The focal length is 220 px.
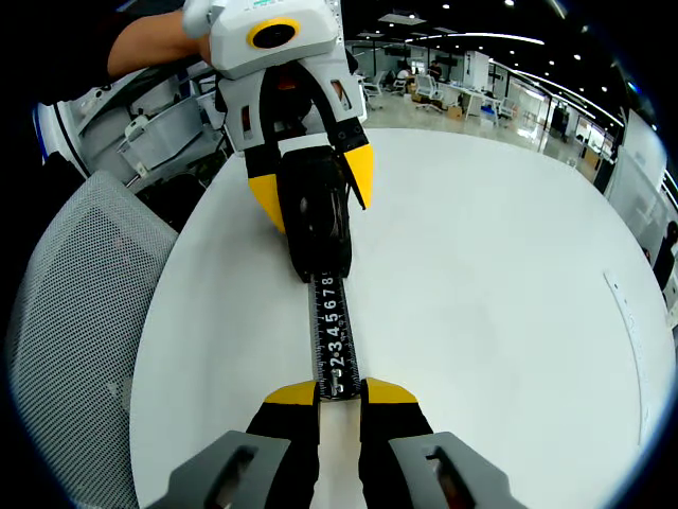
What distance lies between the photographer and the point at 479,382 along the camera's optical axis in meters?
0.113

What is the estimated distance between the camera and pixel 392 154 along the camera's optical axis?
0.988 ft

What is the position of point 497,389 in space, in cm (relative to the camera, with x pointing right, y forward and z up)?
(10.3, 10.7, -7.9)

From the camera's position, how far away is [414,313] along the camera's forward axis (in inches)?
5.84

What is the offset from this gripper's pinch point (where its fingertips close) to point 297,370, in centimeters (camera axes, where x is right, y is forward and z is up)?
(-3.2, 0.6, -0.2)

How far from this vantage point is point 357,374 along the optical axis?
11.8cm

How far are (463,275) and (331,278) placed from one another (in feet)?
0.348

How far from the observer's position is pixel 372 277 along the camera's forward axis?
16.9 cm

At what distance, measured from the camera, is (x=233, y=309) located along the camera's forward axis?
162 millimetres

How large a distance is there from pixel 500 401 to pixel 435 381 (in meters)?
0.052

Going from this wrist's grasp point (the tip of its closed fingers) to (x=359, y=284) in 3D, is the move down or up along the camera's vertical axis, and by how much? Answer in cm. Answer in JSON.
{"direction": "up", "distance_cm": 5.1}

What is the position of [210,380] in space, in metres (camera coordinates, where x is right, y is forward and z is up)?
(-0.095, 0.127, -0.079)

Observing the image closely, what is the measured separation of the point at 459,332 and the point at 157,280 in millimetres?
326

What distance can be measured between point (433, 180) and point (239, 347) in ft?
0.891

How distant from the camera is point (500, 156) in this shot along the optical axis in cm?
31.5

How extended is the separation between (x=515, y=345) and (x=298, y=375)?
156 millimetres

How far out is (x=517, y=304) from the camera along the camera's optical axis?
0.461 ft

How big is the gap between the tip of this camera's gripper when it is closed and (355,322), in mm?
35

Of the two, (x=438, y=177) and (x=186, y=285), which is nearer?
(x=186, y=285)

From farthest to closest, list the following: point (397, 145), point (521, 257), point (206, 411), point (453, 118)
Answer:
point (453, 118)
point (397, 145)
point (521, 257)
point (206, 411)

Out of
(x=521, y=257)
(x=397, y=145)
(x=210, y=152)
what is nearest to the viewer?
(x=521, y=257)

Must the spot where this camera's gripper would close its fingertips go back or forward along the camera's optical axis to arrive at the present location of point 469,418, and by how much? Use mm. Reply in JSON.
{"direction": "back", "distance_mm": 26}

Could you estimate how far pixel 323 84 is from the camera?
11.1 centimetres

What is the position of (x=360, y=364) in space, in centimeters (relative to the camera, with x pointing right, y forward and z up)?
(1.2, 13.1, -5.9)

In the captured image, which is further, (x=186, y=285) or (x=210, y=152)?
(x=210, y=152)

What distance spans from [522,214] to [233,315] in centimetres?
32.8

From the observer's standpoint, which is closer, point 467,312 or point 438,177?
point 467,312
